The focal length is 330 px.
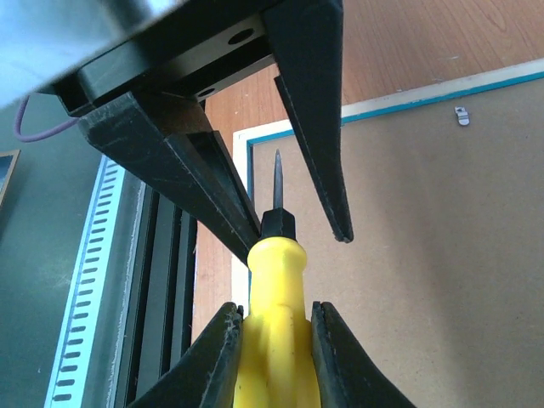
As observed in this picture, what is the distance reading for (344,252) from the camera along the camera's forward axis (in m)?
0.270

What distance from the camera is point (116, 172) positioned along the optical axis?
39.1 centimetres

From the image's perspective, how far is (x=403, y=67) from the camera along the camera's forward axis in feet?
1.122

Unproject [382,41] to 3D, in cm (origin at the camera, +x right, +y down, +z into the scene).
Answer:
(12.3, -18.0, 36.8)

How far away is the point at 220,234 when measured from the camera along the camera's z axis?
0.364 feet

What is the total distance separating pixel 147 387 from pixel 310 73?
27.5 cm

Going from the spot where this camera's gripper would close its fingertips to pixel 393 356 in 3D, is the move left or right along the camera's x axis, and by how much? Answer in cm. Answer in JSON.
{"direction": "right", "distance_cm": 8.2}

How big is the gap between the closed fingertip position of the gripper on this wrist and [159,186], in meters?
0.052

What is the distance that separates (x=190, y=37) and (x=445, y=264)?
23.7cm

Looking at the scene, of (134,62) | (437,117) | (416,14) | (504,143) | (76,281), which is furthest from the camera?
(416,14)

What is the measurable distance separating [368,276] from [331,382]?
20.6 centimetres

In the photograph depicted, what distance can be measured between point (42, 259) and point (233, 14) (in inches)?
15.25

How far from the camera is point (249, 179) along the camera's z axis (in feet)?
1.049

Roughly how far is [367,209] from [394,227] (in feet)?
0.087

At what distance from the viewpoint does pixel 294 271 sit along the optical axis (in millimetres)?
97

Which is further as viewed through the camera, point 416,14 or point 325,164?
point 416,14

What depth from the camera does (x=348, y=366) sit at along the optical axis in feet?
0.200

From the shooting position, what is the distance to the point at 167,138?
0.305 ft

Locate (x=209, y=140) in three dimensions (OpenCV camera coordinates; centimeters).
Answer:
(-2.5, -2.5, 13.5)

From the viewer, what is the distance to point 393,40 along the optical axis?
363 mm

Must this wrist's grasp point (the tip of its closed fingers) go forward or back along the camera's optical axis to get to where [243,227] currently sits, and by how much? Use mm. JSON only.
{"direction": "forward", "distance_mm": 19}

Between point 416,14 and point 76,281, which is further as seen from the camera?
point 416,14

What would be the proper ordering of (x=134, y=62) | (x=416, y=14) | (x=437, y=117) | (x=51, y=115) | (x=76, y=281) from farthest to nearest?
(x=51, y=115)
(x=416, y=14)
(x=76, y=281)
(x=437, y=117)
(x=134, y=62)

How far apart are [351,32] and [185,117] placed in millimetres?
342

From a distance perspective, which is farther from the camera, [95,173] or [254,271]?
[95,173]

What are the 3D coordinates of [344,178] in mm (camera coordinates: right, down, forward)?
(65, -21, 299)

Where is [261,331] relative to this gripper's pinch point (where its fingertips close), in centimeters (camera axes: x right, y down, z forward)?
(-0.4, -0.1, -1.5)
